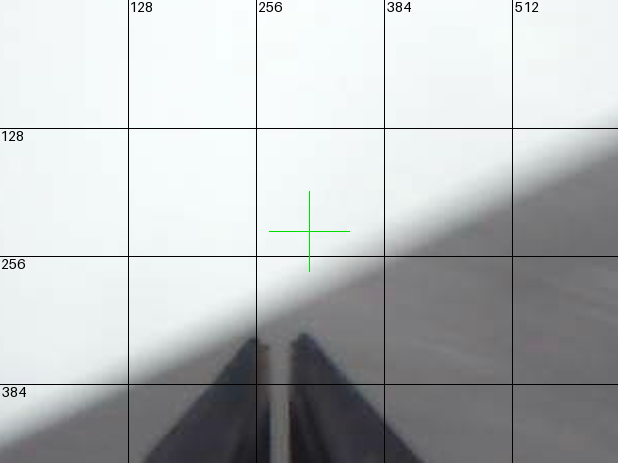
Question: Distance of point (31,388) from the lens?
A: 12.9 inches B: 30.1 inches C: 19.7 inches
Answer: B

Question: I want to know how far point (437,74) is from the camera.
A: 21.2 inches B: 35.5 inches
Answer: B

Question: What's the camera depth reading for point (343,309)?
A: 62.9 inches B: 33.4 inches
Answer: B

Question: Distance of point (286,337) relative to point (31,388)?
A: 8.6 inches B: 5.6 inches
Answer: A

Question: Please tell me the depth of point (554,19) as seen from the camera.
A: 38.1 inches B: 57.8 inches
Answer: A

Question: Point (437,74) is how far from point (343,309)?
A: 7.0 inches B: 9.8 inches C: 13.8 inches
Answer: B

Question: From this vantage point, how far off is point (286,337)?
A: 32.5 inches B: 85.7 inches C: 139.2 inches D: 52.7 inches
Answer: A

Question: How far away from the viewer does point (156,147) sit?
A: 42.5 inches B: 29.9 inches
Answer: B

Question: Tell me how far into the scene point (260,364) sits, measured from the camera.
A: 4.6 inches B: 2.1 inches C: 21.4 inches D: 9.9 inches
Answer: A

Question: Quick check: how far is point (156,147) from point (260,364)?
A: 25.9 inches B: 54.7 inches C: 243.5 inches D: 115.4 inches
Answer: A

